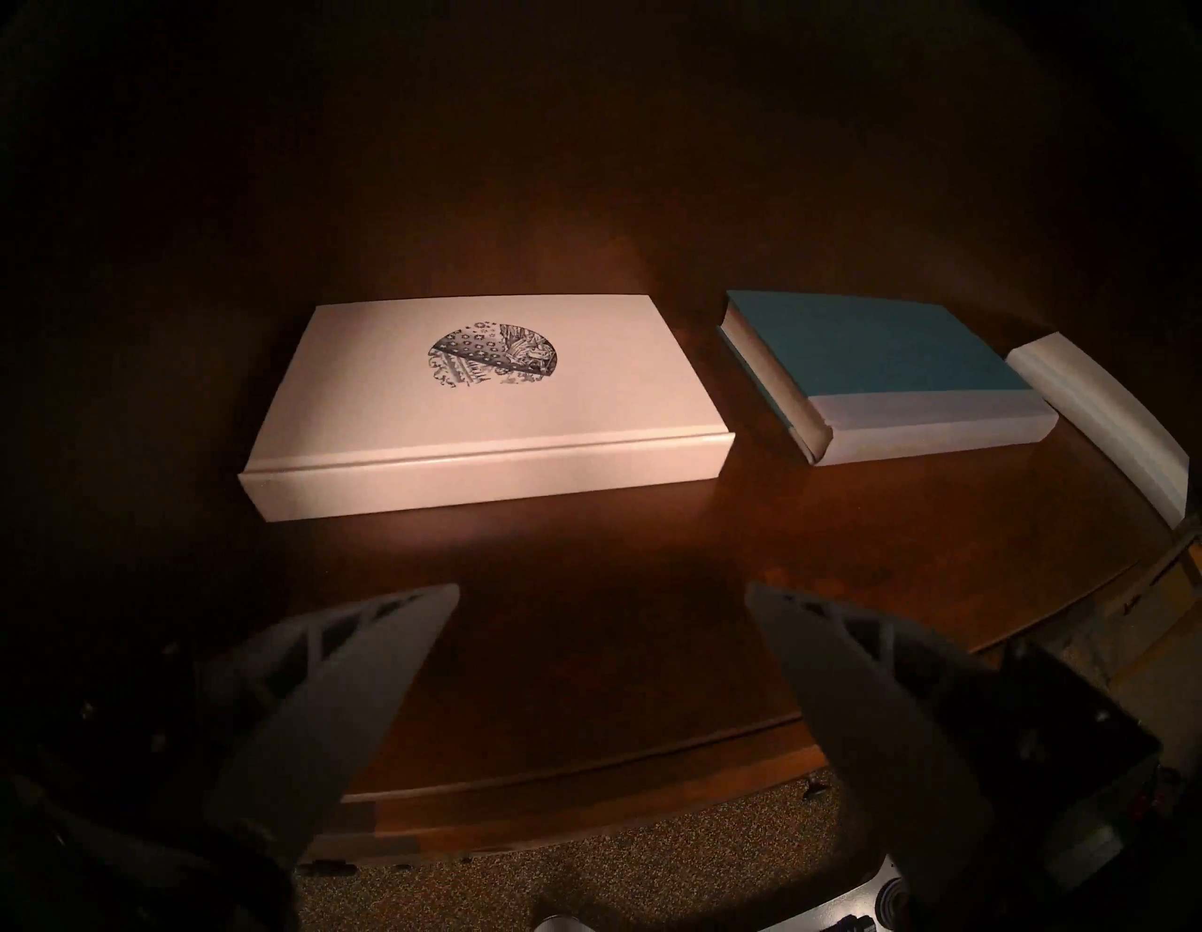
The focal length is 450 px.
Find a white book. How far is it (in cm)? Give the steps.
Position in the image: (419, 402)
Endpoints: (266, 416), (696, 376)
Apparent span = √((696 - 266)² + (416 - 376)²) = 432 px
Physical span ≈ 23.2 cm
Distance from the camera = focal length · physical span / apparent span = 450 · 23.2 / 432 = 24.2 cm
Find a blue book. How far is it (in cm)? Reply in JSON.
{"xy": [866, 376], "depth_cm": 28.8}
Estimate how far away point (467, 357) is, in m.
0.257
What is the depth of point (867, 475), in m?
0.268
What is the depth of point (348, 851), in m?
0.132
